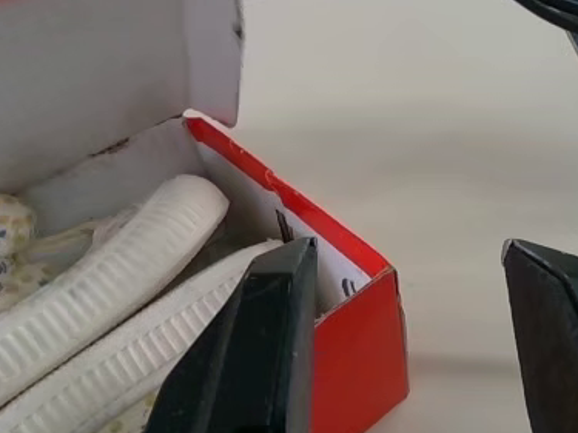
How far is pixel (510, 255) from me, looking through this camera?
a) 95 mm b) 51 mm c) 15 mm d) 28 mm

a

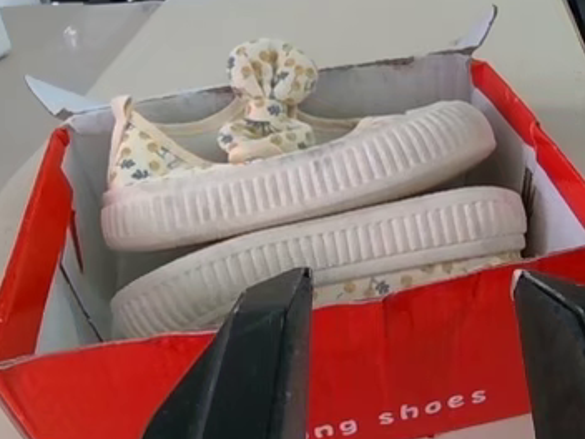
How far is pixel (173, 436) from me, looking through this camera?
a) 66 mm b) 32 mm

a

